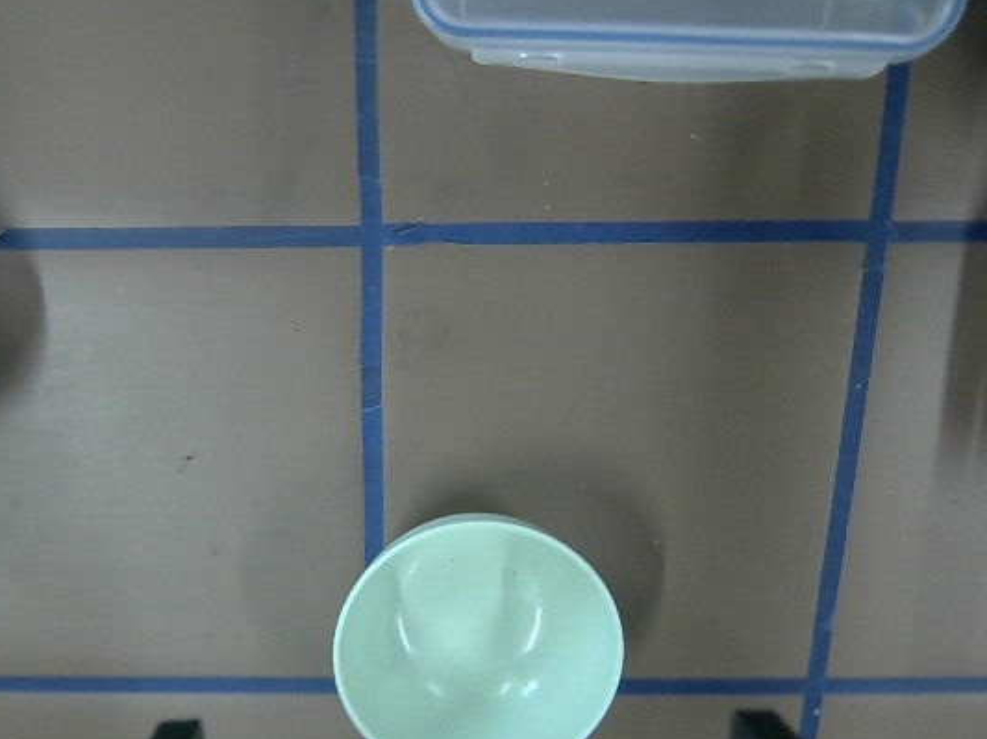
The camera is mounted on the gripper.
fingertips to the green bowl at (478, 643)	301 mm.
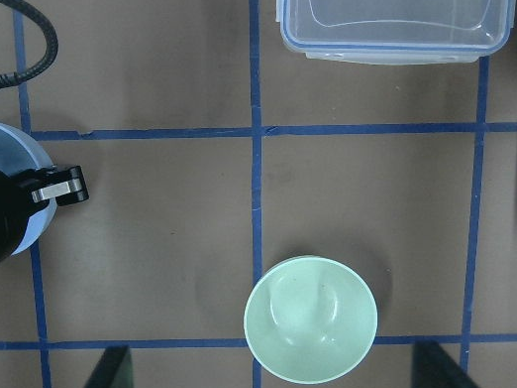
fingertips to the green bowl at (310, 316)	373 mm.
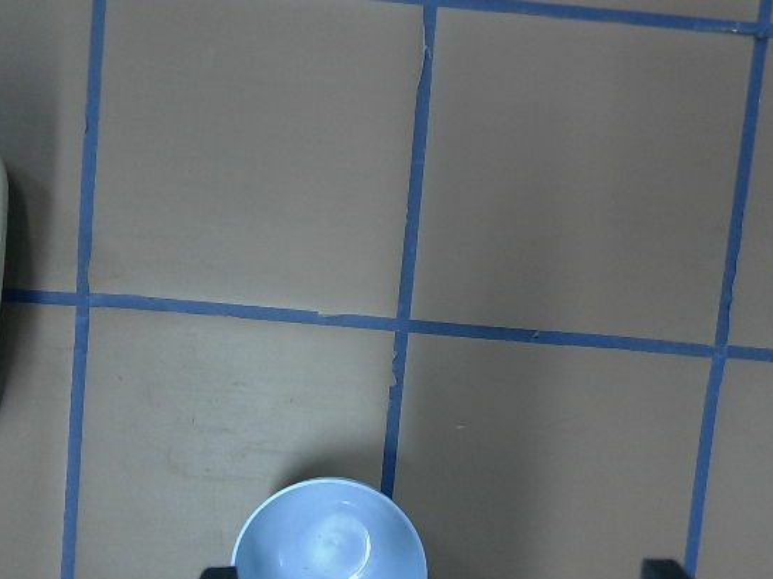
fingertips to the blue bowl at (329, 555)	369 mm.
